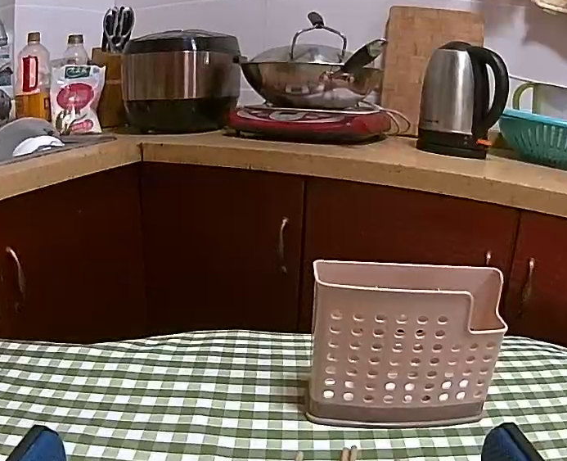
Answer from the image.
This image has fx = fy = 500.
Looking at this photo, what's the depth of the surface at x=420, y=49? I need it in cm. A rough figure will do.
122 centimeters
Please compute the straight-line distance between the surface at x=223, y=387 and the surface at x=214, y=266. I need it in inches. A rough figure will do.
20 inches
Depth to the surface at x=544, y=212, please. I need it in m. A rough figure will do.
0.71 meters
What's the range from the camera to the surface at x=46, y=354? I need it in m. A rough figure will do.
0.55 meters
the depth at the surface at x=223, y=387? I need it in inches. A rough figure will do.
20 inches
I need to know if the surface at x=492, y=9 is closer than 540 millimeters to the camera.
no
